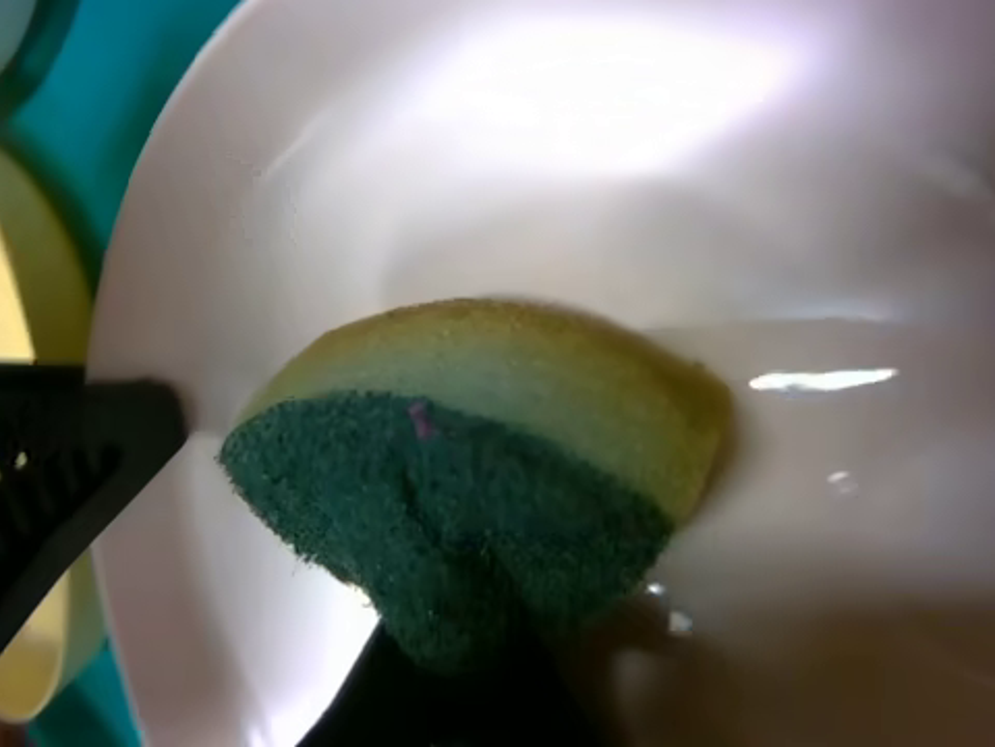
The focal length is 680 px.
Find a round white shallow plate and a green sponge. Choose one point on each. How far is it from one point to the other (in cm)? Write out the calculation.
Round white shallow plate: pixel (803, 183), depth ~ 7.0 cm
Green sponge: pixel (471, 449), depth ~ 7.1 cm
Difference across the image ~ 4.5 cm
Depth difference = 7.1 - 7.0 = 0.1 cm
Straight-line distance = sqrt(difference across the image**2 + depth difference**2) = sqrt(4.5**2 + 0.1**2) = 4.5 cm
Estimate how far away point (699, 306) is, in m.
0.078
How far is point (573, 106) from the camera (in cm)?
8.1
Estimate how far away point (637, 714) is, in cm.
8.9
